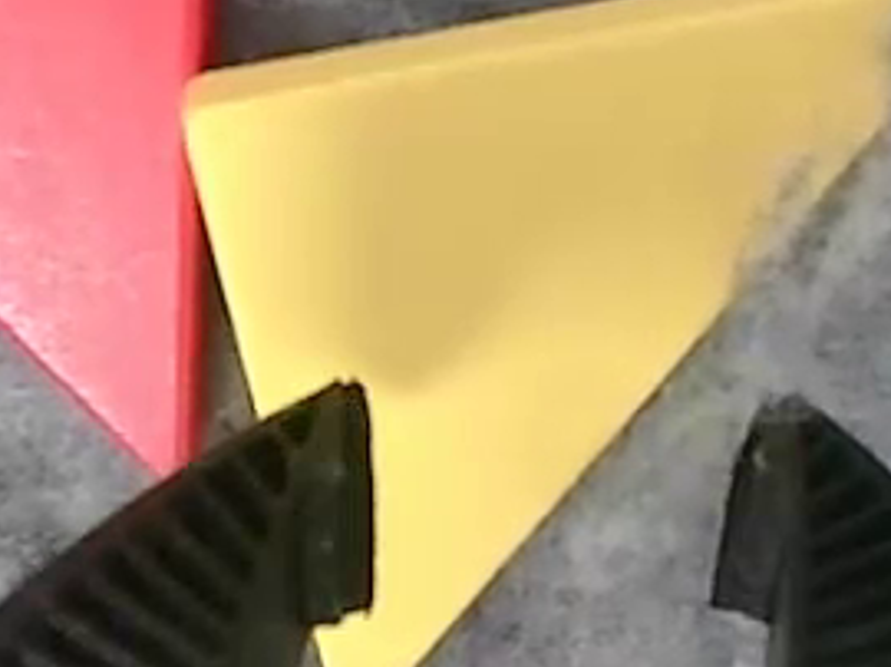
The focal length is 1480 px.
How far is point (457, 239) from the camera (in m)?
0.133
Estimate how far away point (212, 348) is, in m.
0.144
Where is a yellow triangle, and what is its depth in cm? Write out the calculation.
Pixel: (493, 222)
Opposite edges: (339, 50), (687, 349)
Span in pixels = sqrt((687 - 339)**2 + (349 - 50)**2) = 459 px
Physical span ~ 4.2 cm
Depth = focal length * physical span / span in pixels = 1480 * 4.2 / 459 = 13.5 cm
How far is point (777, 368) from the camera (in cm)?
14.2
